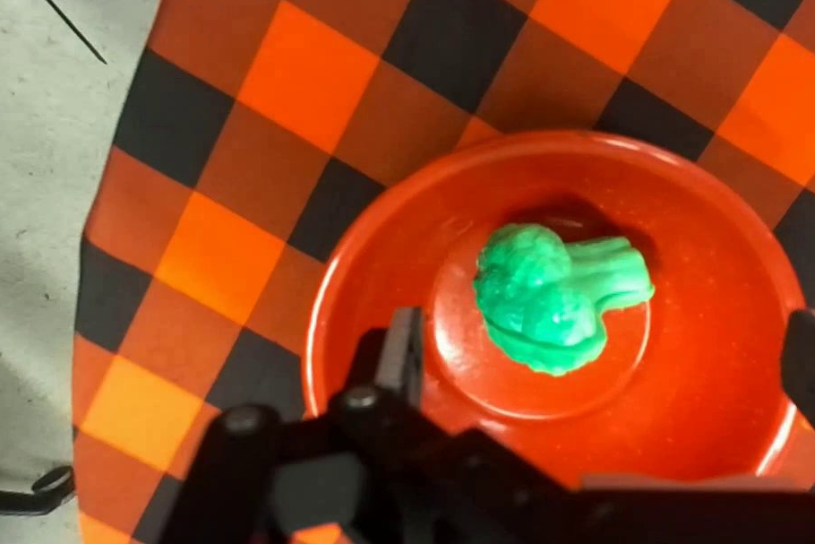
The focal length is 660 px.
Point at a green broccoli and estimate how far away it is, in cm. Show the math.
Position in the image: (549, 284)
Edges: (550, 373), (569, 244)
Apparent span = sqrt((569 - 550)^2 + (373 - 244)^2) = 130 px
Actual span: about 4.4 cm
Depth = focal length * actual span / apparent span = 660 * 4.4 / 130 = 22.3 cm
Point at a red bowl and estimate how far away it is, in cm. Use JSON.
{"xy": [673, 411], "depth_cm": 24.8}
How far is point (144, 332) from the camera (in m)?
0.277
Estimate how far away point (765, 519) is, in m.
0.090
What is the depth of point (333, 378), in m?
0.225
